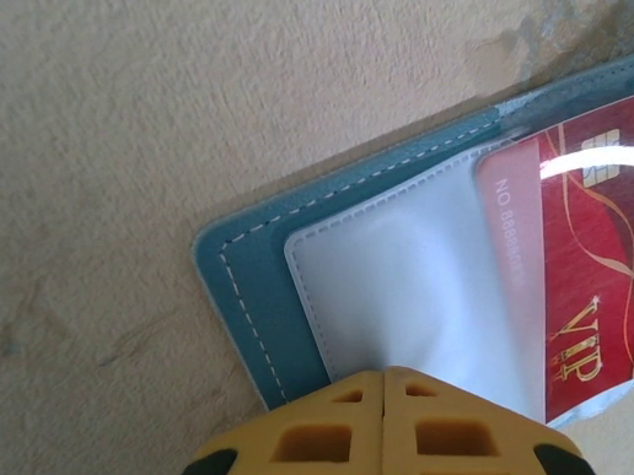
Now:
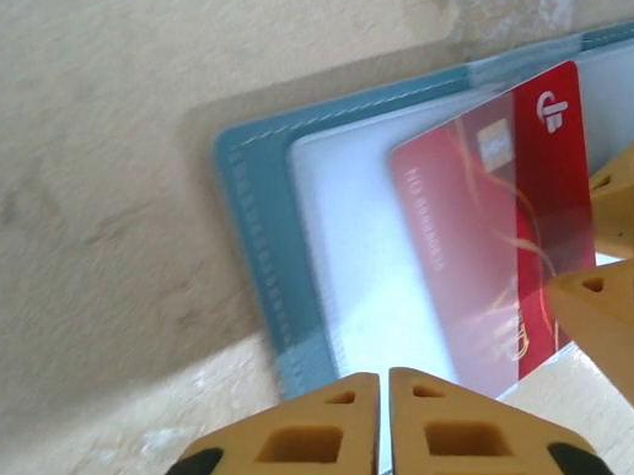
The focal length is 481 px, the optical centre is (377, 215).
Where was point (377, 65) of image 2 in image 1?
[435, 123]
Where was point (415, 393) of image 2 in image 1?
on the gripper
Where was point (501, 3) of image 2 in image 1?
[575, 35]
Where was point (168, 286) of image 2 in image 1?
[199, 396]
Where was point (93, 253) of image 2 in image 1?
[111, 374]
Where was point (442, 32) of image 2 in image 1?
[509, 77]
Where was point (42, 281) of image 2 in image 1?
[52, 413]
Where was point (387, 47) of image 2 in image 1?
[446, 101]
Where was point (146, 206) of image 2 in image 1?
[170, 315]
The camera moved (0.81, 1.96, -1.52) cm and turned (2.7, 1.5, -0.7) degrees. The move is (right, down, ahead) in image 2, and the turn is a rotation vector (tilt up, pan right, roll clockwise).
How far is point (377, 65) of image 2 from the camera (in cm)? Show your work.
Same point in image 1: (435, 123)
Lens distortion: small
With the camera's turn undone = (435, 123) rotated by (-2.7, -1.5, 0.7) degrees = (423, 147)
Parallax in y = 147 − 65 = 82 px
Pixels from centre = 147 − 215 = -68 px
Depth = (focal length × move down − pixels from centre × move ahead) ÷ parallax = (481 × 1.96 − (-68) × (-1.52)) ÷ 82 = (942.76 − 103.36) ÷ 82 = 839.4 ÷ 82 = 10.2 cm
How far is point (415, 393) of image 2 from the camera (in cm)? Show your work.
Same point in image 1: it moves with the camera, so can't triangulate
Depth by eye ≈ 8.1 cm
